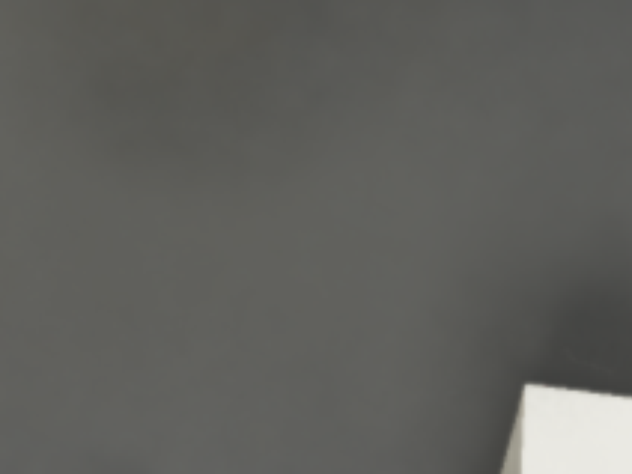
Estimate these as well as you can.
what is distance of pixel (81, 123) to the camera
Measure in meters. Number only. 0.134
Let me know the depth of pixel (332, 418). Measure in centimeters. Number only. 16.1
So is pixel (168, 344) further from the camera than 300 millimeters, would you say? no
